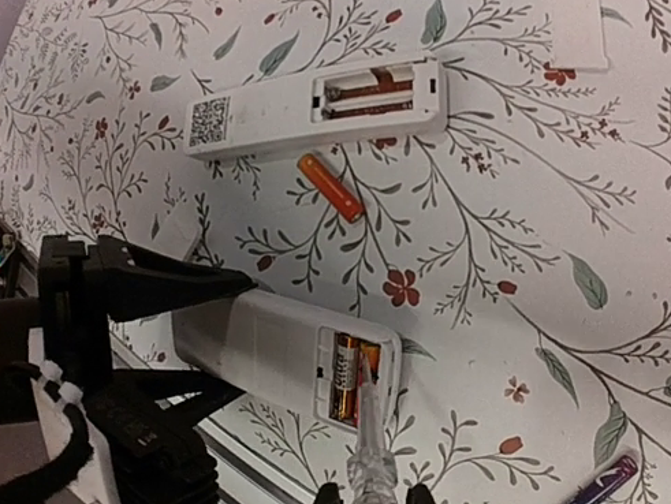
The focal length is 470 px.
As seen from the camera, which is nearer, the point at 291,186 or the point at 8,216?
the point at 291,186

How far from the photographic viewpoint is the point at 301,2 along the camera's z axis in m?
0.250

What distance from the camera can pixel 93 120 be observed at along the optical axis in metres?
0.344

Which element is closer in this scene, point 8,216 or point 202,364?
point 202,364

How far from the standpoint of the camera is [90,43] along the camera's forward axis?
365 millimetres

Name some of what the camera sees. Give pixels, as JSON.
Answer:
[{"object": "clear pen-like stick", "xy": [375, 463]}]

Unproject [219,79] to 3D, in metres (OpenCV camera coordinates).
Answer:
(-0.074, -0.108, 0.275)

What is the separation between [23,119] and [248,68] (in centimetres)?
33.2

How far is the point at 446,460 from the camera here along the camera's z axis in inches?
7.69

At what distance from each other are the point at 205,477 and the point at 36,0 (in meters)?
0.624

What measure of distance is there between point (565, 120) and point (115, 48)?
0.347 meters

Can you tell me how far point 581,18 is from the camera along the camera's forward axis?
0.176 meters

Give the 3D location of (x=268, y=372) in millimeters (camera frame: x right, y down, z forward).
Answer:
(-33, 58, 220)

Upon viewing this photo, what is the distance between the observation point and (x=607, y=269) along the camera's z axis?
0.169m

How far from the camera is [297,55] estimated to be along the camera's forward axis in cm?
24.8

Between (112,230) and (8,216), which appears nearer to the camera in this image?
(112,230)

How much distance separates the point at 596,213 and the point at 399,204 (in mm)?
89

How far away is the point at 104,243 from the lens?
0.657ft
